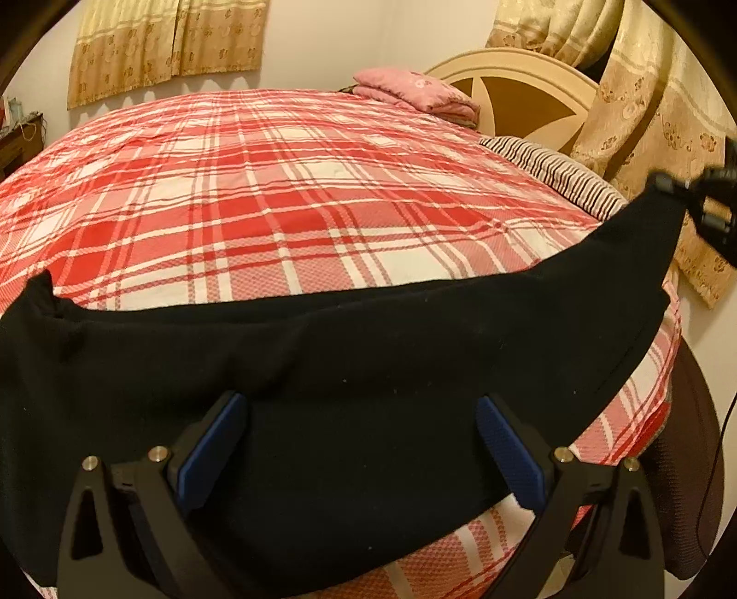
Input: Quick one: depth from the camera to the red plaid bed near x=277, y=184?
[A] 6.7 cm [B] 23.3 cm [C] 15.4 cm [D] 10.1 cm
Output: [B]
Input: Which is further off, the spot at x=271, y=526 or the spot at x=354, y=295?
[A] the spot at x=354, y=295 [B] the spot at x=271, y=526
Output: [A]
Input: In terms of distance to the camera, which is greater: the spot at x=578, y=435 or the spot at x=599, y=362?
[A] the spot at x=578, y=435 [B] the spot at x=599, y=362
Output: [B]
